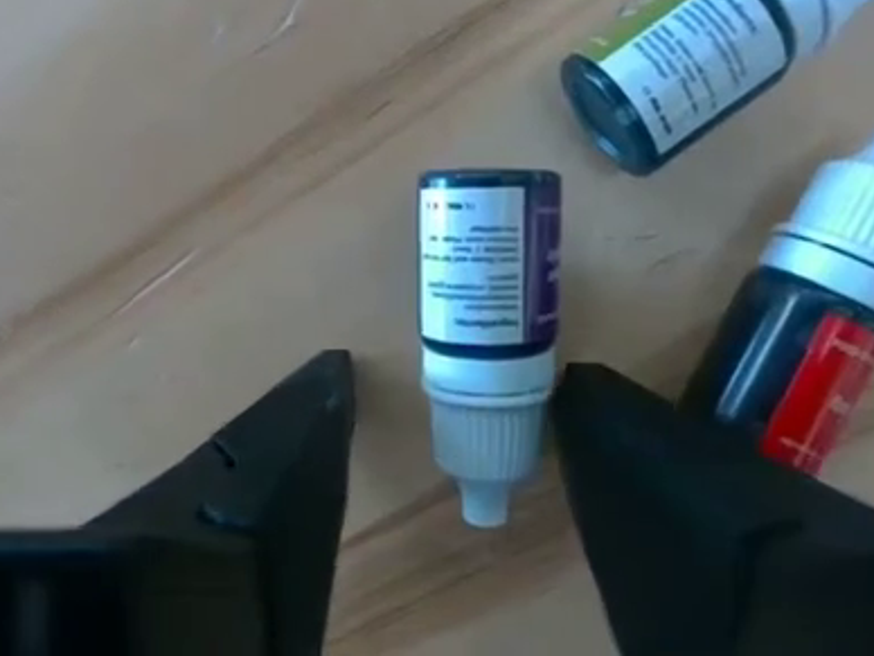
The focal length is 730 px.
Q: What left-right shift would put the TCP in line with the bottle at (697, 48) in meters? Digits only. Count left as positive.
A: -0.027
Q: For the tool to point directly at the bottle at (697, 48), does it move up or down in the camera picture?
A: up
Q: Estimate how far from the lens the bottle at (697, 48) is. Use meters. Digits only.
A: 0.089
